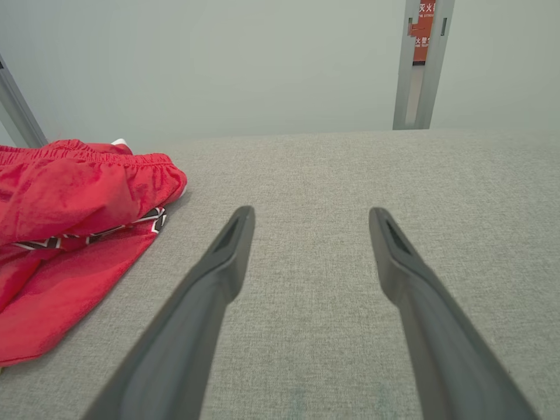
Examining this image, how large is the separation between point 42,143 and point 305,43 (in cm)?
76.2

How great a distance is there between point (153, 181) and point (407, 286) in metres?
0.267

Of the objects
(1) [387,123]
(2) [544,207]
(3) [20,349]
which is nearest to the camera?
(3) [20,349]

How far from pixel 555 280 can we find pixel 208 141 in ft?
1.503

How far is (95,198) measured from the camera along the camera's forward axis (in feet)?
0.735

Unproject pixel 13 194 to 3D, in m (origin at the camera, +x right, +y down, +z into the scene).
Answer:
(-0.204, -0.012, 0.225)

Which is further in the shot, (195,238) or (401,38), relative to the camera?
(401,38)

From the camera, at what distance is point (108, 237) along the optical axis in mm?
275

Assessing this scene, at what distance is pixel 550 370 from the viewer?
0.150 m

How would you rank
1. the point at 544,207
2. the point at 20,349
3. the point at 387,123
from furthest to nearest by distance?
1. the point at 387,123
2. the point at 544,207
3. the point at 20,349

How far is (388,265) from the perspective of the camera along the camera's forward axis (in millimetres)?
82

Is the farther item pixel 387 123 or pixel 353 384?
pixel 387 123

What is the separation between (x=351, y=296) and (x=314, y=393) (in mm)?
66

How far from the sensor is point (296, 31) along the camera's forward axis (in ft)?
1.998

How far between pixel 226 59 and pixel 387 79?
38.1 centimetres

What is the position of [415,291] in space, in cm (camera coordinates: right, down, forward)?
(3.4, 2.1, 7.0)

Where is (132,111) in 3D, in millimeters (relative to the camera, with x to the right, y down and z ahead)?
(-381, -257, 755)

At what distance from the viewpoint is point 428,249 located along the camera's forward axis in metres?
0.222

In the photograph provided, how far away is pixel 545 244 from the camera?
0.686ft

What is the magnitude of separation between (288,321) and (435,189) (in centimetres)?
20.0

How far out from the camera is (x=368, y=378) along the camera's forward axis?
0.166 m

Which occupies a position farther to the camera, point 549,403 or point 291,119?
point 291,119

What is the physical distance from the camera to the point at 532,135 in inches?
14.56
